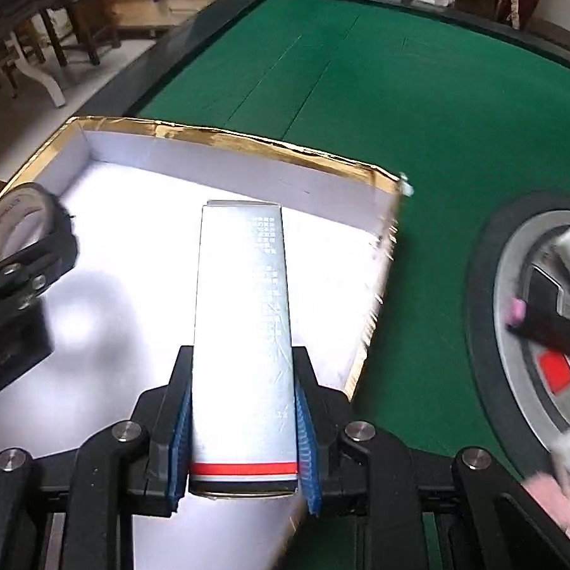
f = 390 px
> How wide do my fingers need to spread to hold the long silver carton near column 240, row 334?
1.1 inches
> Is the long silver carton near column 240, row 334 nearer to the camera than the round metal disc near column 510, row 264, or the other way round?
the long silver carton
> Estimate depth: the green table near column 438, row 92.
11.6 inches
